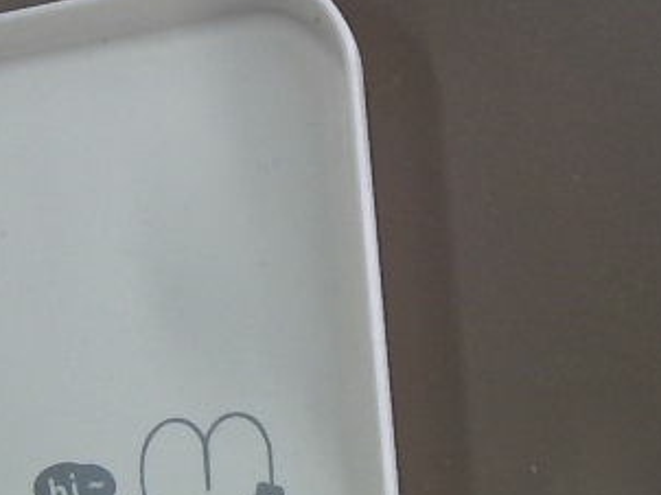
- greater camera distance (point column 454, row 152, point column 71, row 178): point column 71, row 178
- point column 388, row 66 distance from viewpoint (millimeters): 271
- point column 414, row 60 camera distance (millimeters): 268
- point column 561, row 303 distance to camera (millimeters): 250
